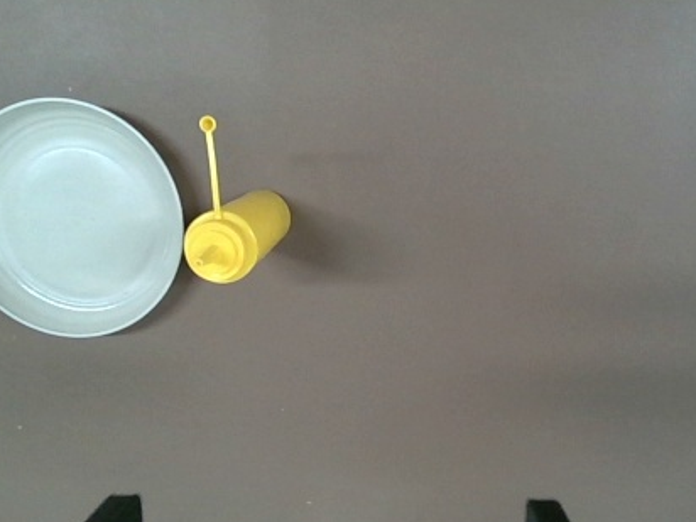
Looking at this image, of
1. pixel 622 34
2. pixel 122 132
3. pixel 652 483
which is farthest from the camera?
pixel 652 483

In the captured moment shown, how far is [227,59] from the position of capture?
0.53 meters

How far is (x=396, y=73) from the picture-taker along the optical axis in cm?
52.0

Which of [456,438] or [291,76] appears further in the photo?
[456,438]

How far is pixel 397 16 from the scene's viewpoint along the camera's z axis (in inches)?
20.11

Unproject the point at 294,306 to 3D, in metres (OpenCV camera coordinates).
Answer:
(-0.045, 0.040, 0.567)

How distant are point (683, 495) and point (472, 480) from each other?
0.19m

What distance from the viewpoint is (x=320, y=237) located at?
0.55m

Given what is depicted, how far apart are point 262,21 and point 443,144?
17.2 cm

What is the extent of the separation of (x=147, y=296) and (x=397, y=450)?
0.26m

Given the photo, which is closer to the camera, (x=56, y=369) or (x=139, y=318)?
(x=139, y=318)

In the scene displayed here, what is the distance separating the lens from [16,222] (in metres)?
0.57

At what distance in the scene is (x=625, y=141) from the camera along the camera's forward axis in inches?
20.19

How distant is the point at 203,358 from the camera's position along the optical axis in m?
0.59

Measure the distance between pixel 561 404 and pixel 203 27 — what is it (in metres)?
0.43

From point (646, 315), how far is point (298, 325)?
0.30 m

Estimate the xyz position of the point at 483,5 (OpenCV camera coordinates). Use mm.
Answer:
(105, -197, 503)

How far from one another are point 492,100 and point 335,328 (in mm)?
230

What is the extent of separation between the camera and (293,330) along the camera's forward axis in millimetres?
572

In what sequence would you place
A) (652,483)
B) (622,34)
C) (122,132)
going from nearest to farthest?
1. (622,34)
2. (122,132)
3. (652,483)

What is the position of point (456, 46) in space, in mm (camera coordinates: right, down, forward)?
(86, -168, 511)

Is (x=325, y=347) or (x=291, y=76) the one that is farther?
(x=325, y=347)

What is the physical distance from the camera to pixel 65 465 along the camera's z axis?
0.62 metres
